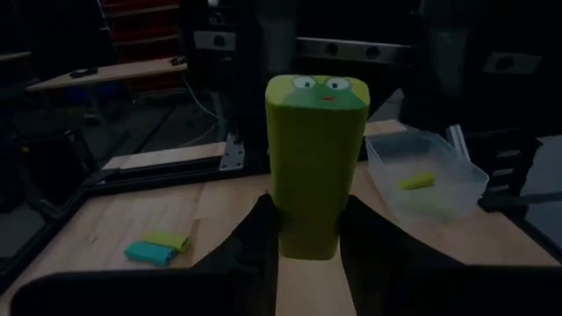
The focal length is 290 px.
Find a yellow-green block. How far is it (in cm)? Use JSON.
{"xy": [317, 104], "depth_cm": 7.2}
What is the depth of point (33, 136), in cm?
200.6
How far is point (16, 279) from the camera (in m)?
0.42
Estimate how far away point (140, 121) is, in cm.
337.8
